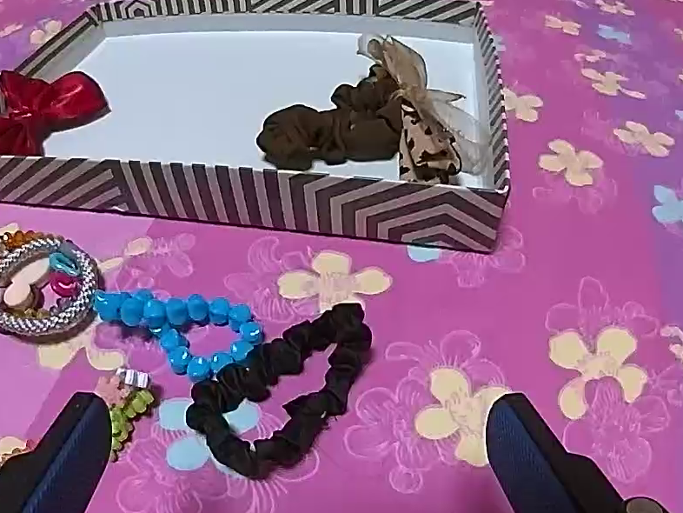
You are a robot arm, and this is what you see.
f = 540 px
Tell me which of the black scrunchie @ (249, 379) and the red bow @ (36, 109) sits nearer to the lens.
The black scrunchie.

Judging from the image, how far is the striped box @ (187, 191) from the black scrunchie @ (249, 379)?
9.9cm.

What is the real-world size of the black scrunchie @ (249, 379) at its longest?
6.6cm.

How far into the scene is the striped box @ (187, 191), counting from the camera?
24.5cm.

